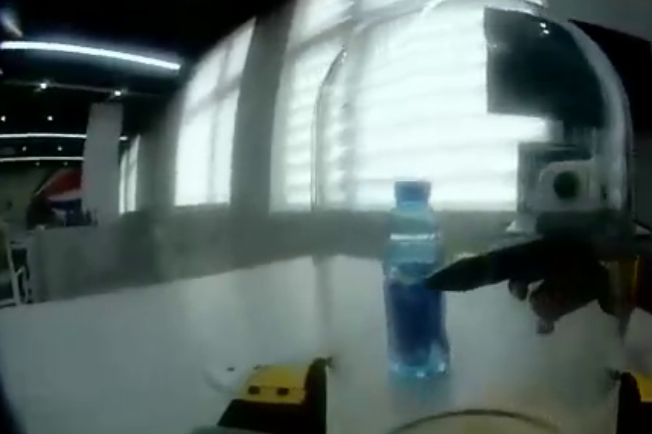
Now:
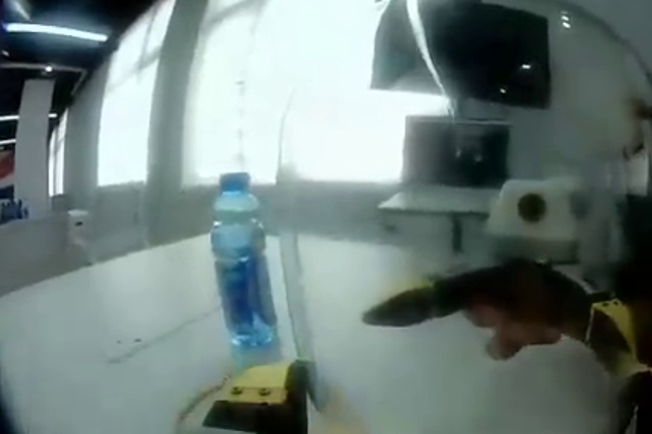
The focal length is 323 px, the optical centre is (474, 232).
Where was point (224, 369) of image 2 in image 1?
[387, 403]
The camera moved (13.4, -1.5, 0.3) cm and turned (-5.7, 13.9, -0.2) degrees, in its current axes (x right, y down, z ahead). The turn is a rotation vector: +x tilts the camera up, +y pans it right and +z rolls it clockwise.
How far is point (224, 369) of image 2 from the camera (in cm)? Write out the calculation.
Same point in image 1: (387, 403)
Lens distortion: too large to triangulate
Depth by eye ≈ 26.1 cm
